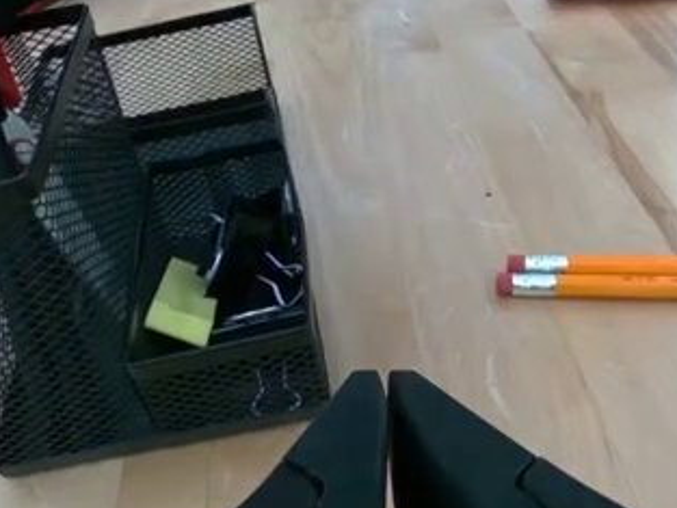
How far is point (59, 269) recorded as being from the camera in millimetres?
176

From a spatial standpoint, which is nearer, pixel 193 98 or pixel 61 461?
pixel 61 461

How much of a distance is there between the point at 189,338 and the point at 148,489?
0.150ft

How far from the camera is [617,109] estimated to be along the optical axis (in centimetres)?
31.5

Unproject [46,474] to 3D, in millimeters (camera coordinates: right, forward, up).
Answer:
(-88, 206, -66)

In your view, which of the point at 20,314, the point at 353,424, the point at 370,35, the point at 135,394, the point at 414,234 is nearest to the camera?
the point at 353,424

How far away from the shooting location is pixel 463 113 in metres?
0.330

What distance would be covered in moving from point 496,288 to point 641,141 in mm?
107

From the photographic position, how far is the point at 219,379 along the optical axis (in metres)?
0.198

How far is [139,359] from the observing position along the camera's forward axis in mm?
195

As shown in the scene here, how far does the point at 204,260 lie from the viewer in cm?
24.8

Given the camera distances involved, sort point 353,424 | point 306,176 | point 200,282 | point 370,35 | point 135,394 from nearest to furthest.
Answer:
1. point 353,424
2. point 135,394
3. point 200,282
4. point 306,176
5. point 370,35

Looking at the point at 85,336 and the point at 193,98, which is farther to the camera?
the point at 193,98

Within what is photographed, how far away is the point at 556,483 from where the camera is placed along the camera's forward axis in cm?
6.9

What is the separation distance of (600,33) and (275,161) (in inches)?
7.34

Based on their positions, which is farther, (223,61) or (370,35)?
(370,35)

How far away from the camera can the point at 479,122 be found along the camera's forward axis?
321 millimetres

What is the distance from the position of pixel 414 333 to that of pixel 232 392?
0.063 metres

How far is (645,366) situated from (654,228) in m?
0.065

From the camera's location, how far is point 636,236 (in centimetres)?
25.0

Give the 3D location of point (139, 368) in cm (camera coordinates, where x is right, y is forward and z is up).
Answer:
(-5.5, 19.2, -3.2)

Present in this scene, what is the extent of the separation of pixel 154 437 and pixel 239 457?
0.027 metres

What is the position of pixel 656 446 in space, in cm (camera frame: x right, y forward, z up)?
(8.4, 18.7, -5.1)
